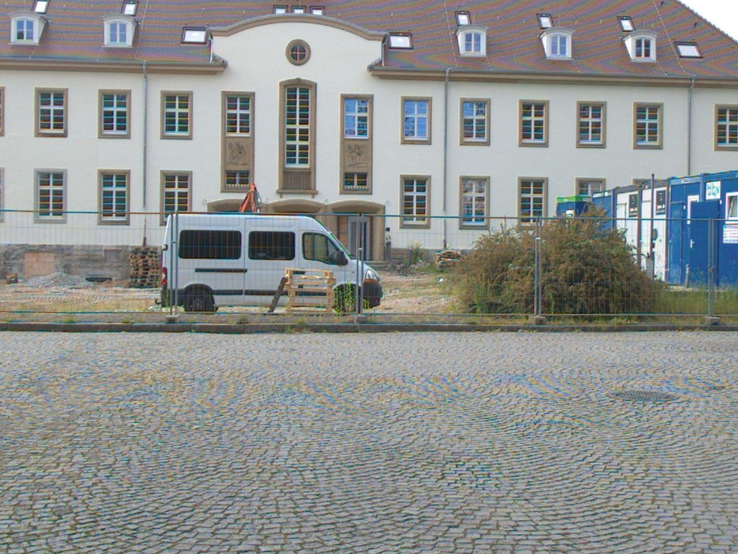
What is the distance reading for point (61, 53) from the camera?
179 feet

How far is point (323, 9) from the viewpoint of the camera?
58.9 metres

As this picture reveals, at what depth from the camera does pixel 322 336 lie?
17919mm

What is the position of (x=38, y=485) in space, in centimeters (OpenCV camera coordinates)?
(-208, 125, 721)

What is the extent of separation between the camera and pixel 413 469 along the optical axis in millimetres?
7548

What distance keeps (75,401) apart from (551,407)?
4.56 m

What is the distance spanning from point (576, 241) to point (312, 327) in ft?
19.8

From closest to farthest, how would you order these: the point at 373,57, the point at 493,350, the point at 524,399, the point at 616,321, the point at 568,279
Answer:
the point at 524,399, the point at 493,350, the point at 616,321, the point at 568,279, the point at 373,57

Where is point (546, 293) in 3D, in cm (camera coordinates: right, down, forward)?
(359, 32, 2249)

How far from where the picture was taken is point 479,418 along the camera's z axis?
32.6 ft

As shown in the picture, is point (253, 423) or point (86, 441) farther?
point (253, 423)

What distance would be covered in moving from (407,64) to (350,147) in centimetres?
487

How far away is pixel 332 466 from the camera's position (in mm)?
7685

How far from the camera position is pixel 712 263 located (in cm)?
2648

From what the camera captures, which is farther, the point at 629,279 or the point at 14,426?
the point at 629,279

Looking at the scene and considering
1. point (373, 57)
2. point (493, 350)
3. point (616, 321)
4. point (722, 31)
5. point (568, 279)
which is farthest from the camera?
point (722, 31)

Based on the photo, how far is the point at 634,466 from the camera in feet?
25.3

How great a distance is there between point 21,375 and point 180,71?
143 ft

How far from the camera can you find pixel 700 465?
7720 millimetres

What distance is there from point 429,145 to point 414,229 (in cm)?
409

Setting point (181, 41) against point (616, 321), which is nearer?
point (616, 321)

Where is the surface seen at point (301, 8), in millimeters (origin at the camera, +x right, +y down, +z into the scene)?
(-3532, -13463, 58844)

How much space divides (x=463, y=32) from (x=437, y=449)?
5017 centimetres
